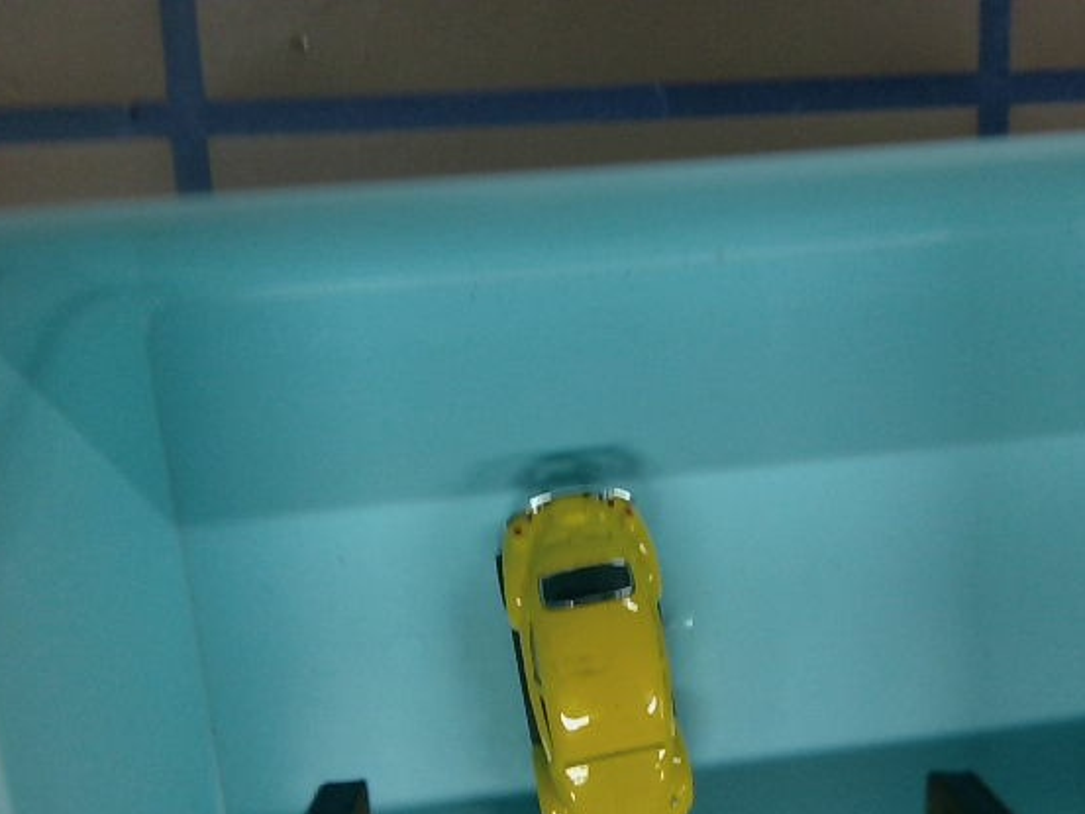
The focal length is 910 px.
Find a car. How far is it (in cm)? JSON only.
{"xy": [577, 561], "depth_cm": 24.2}
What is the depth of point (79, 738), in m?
0.206
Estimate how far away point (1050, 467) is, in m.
0.284
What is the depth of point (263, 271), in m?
0.244
